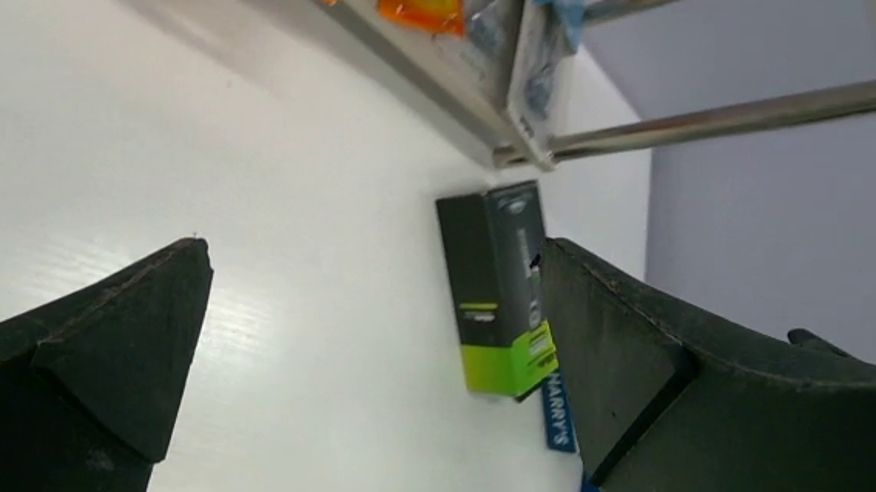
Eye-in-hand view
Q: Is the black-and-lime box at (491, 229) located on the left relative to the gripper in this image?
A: no
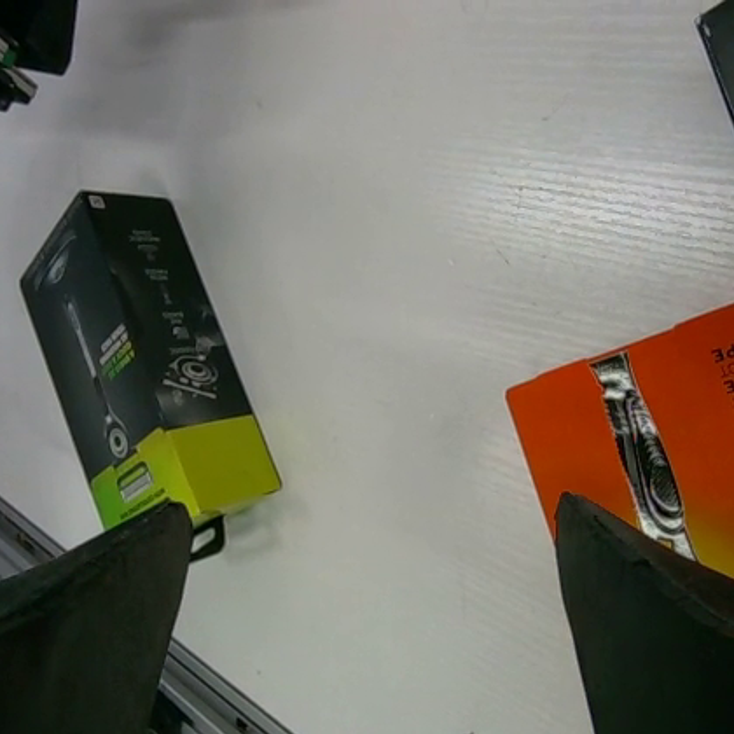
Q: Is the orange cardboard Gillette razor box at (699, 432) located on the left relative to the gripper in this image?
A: no
